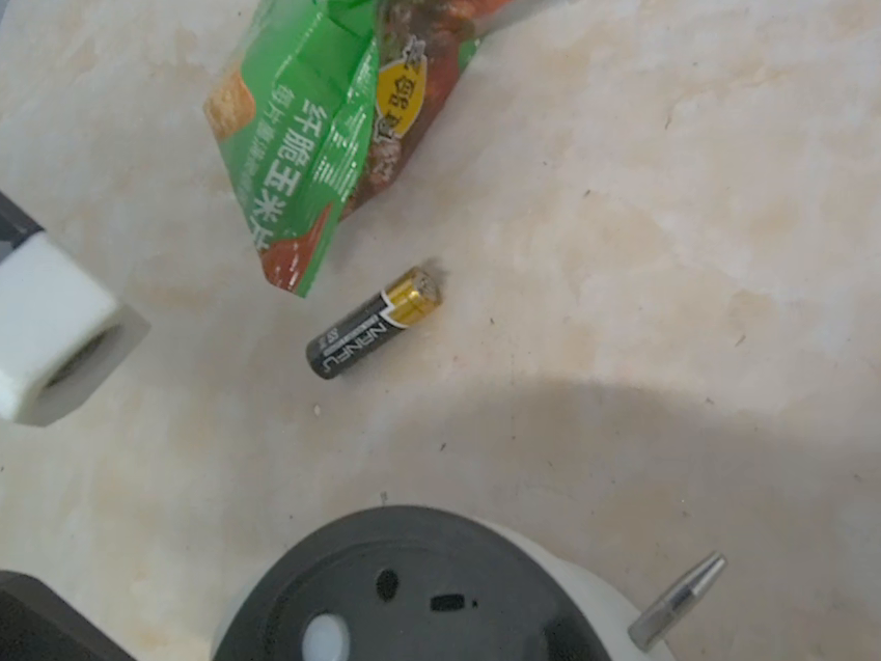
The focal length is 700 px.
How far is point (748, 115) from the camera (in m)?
0.18
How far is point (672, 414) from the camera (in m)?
0.17
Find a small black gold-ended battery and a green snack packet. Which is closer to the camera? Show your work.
Small black gold-ended battery: at (375, 333), depth ≈ 22.1 cm
Green snack packet: at (363, 46), depth ≈ 19.6 cm
Comparison: 19.6 < 22.1
Closer to the camera: green snack packet
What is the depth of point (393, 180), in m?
0.24
